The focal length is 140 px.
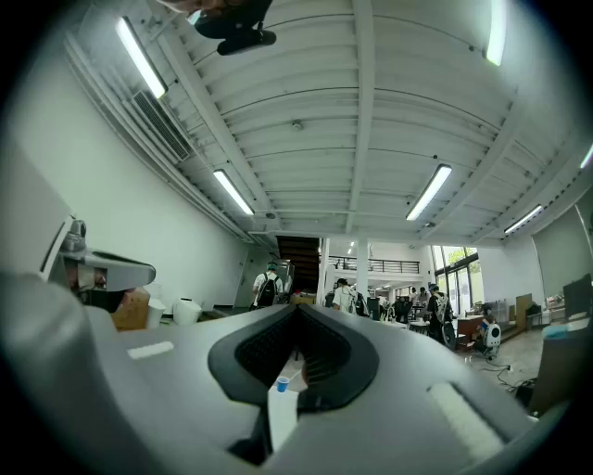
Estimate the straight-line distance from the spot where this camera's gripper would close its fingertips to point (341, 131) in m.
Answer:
1.808

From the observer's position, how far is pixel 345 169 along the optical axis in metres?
1.827

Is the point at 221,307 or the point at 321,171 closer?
the point at 321,171

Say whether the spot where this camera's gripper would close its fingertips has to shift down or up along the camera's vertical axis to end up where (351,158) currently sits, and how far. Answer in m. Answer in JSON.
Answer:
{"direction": "up", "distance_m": 1.061}

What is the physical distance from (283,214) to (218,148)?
1901mm

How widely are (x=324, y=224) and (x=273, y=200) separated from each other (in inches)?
51.92

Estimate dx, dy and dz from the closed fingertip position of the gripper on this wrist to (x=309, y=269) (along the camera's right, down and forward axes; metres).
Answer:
(0.347, 1.014, 4.135)

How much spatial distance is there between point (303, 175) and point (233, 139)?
113.7 cm

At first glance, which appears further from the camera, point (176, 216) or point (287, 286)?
point (287, 286)

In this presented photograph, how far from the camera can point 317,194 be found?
2.420 metres

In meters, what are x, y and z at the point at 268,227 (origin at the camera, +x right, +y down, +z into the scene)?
(-0.844, -0.200, 3.786)

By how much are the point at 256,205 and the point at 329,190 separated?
5.393 ft

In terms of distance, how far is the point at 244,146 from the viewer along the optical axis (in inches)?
66.35

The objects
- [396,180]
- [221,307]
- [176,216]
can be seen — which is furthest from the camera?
[221,307]

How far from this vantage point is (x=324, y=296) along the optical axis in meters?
3.113

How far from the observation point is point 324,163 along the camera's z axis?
1.809 m

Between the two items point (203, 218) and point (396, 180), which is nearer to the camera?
point (396, 180)

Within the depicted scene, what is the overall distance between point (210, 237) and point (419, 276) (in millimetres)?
6754

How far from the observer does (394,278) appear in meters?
4.369

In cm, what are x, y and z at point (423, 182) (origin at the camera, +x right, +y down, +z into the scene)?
(188.0, -79.3, 161.4)

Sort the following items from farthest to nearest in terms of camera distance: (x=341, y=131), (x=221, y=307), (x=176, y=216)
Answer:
(x=221, y=307), (x=176, y=216), (x=341, y=131)

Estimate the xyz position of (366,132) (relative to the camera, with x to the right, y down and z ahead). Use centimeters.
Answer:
(68.4, -104.2, 114.9)

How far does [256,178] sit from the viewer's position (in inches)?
86.53

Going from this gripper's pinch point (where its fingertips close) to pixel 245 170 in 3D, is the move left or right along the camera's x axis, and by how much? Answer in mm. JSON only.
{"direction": "left", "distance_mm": 823}

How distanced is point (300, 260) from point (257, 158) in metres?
3.081

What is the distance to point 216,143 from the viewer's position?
162.7 cm

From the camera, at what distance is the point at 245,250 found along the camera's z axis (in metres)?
4.481
